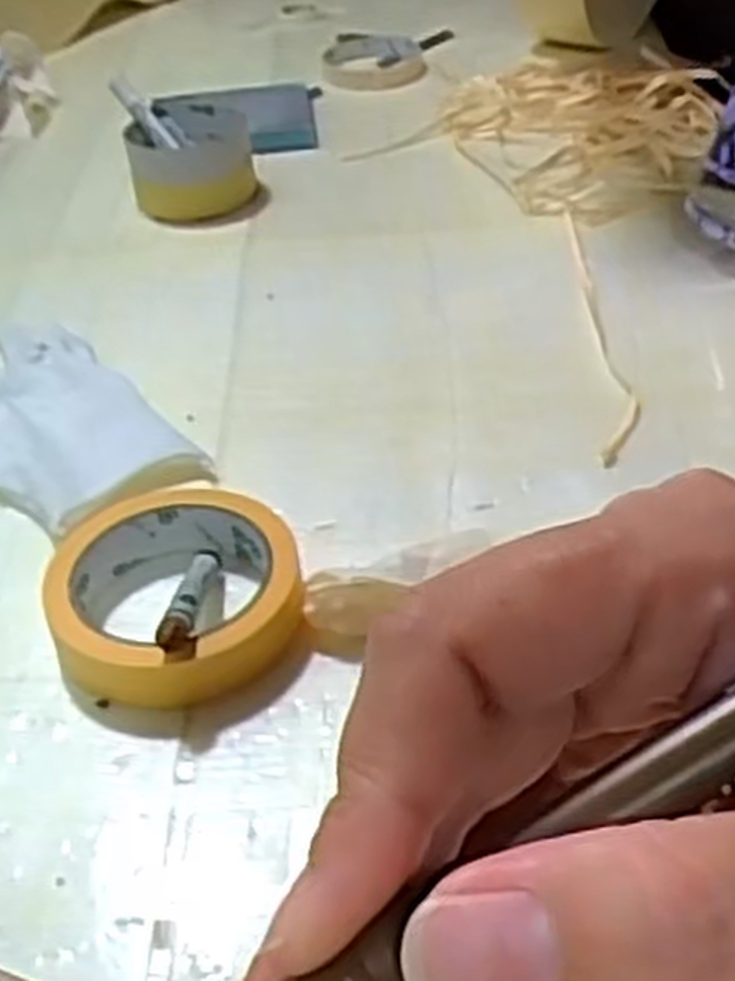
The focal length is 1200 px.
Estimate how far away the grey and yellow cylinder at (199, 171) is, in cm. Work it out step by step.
Edges: (128, 163), (254, 163)
True span ≈ 8.3 cm
Span in pixels = 254 − 128 = 126 px
Distance = focal length × true span ÷ span in pixels = 1200 × 8.3 ÷ 126 = 79.0 cm
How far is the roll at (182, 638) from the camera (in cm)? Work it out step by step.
Edges: (42, 597), (304, 597)
True span ≈ 10.5 cm
Span in pixels = 304 − 42 = 262 px
Distance = focal length × true span ÷ span in pixels = 1200 × 10.5 ÷ 262 = 48.1 cm
